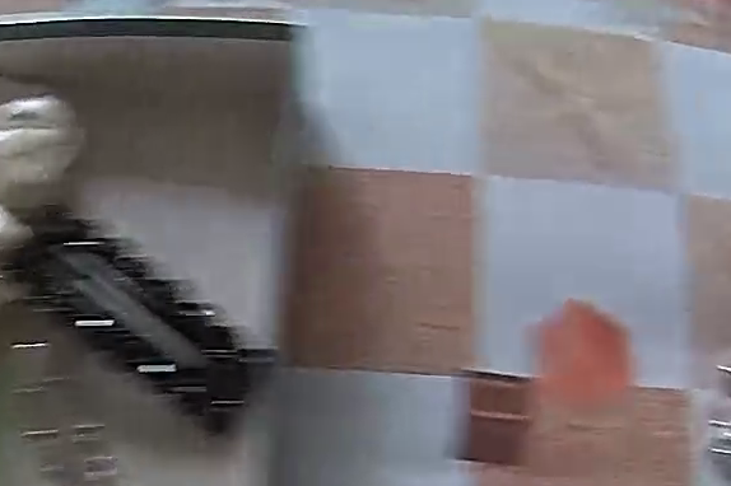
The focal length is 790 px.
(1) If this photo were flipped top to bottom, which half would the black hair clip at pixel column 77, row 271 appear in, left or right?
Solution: left
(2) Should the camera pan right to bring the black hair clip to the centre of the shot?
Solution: no
